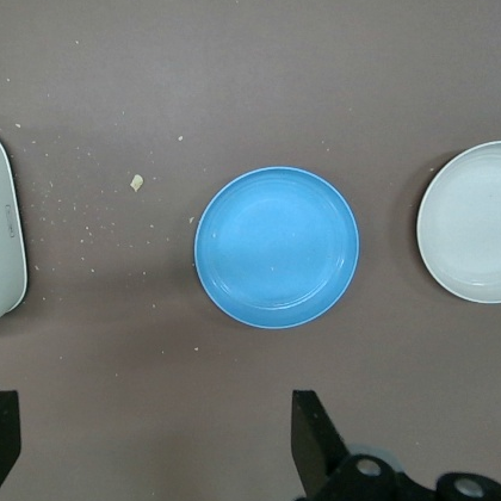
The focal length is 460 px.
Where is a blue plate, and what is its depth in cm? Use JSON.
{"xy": [276, 235], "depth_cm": 57.0}
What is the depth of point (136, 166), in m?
0.564
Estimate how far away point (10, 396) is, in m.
0.146
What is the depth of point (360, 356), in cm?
60.0
